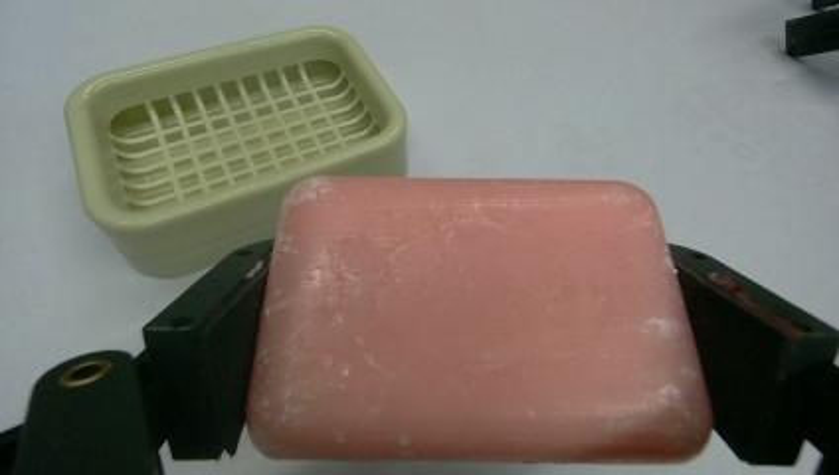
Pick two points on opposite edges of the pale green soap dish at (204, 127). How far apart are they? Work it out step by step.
Physical span ≈ 11.9 cm
Edge pixels: (82, 188), (404, 113)
Span in pixels = √((404 - 82)² + (188 - 113)²) = 331 px
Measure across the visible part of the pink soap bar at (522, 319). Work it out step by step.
Physical span ≈ 7.1 cm
Edge pixels: (263, 317), (688, 321)
Span in pixels = √((688 - 263)² + (321 - 317)²) = 425 px
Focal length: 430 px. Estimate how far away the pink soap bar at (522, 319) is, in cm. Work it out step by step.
Depth = focal length × physical span / span in pixels = 430 × 7.1 / 425 = 7.2 cm
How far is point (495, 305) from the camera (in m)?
0.071
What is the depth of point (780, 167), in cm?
22.9
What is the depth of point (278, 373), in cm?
6.7
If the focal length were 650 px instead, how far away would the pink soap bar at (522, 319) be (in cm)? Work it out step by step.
Depth = focal length × physical span / span in pixels = 650 × 7.1 / 425 = 10.9 cm
